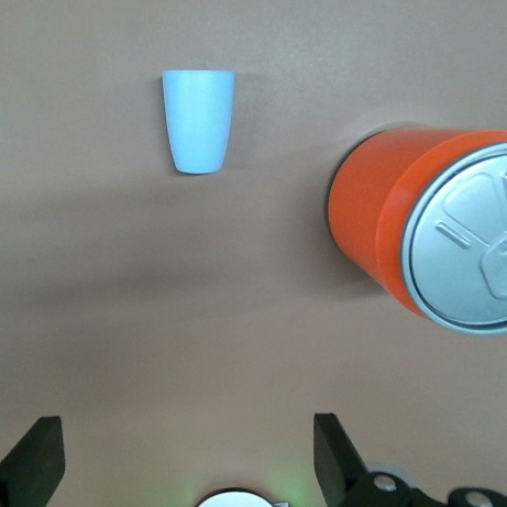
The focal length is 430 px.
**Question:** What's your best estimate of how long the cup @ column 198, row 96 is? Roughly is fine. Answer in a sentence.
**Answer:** The maximum extent of the cup @ column 198, row 96 is roughly 4 inches.

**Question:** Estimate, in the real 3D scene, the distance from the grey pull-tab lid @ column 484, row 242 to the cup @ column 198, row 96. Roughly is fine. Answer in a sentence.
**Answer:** A straight line from the grey pull-tab lid @ column 484, row 242 to the cup @ column 198, row 96 would be 12 inches long.

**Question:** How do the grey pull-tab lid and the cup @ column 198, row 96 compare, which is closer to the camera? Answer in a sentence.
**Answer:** Of the grey pull-tab lid and the cup @ column 198, row 96, the camera is closer to the grey pull-tab lid.

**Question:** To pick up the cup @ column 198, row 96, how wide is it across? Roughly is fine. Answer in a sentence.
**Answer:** The cup @ column 198, row 96 is approximately 3 inches in width.

